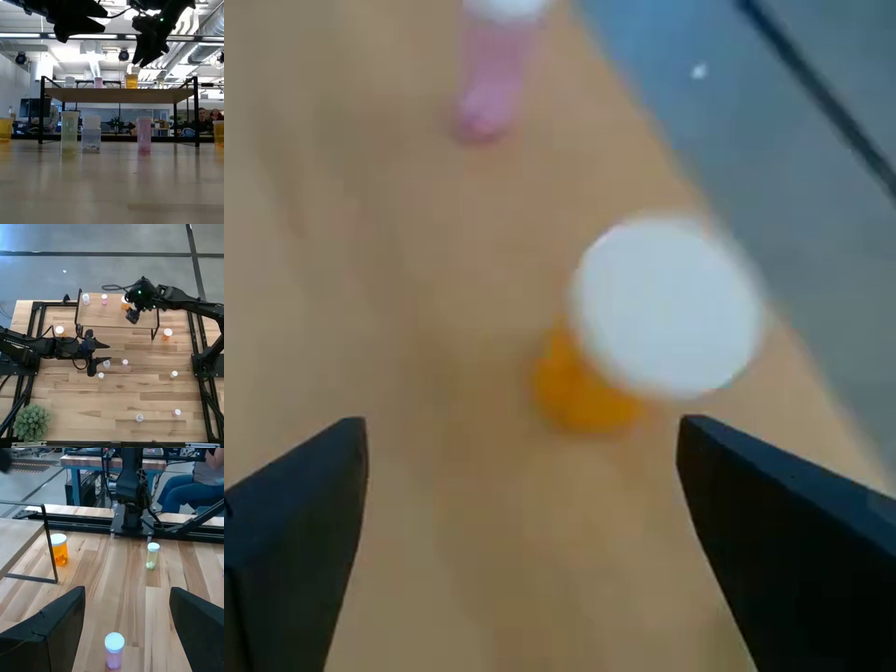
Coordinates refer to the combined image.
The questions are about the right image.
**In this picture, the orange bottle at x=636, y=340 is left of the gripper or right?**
right

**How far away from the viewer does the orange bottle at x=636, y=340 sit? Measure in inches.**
5.4

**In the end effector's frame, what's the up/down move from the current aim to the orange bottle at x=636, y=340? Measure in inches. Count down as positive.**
-0.3

